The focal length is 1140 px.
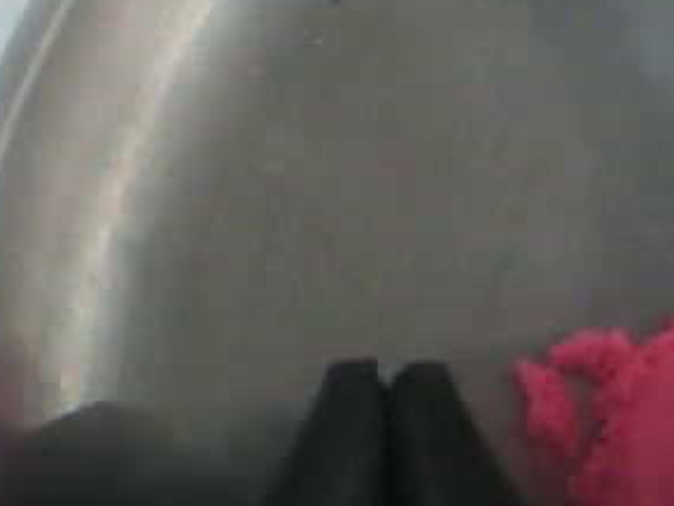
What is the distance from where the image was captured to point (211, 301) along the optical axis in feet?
0.444

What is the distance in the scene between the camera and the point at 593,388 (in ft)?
0.476

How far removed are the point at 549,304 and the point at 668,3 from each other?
5.1 centimetres

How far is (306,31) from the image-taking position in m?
0.147

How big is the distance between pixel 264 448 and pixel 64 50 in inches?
2.07

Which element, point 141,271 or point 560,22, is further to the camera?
point 560,22

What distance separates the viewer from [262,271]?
13.8cm

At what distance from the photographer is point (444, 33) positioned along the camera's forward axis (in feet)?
0.502

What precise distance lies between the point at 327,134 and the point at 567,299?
0.037 m

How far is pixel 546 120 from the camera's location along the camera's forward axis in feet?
0.505

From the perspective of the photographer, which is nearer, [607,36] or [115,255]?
[115,255]

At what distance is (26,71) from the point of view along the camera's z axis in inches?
5.35

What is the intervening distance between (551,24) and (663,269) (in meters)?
0.037

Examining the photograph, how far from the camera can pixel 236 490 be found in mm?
131

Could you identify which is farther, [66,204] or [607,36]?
[607,36]

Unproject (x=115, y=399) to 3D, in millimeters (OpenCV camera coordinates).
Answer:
(-24, 16, 130)

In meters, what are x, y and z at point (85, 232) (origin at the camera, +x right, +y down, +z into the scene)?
(-0.028, -0.002, 0.131)
